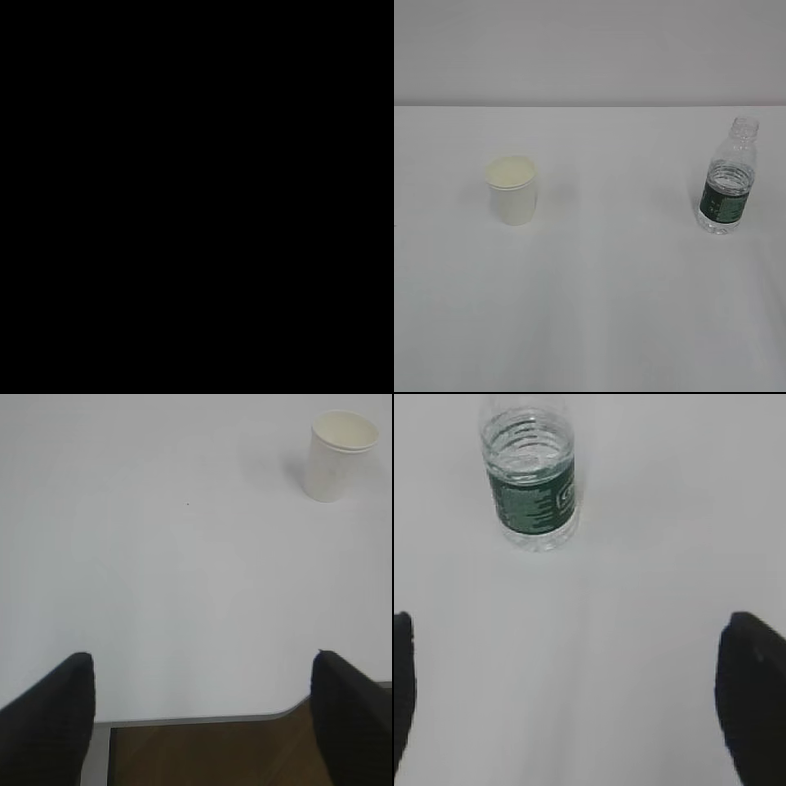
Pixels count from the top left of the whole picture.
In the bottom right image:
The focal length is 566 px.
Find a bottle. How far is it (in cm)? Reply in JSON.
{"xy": [528, 440], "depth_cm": 34.6}
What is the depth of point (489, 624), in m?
0.382
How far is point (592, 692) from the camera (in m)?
0.349
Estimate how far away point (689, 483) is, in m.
0.455
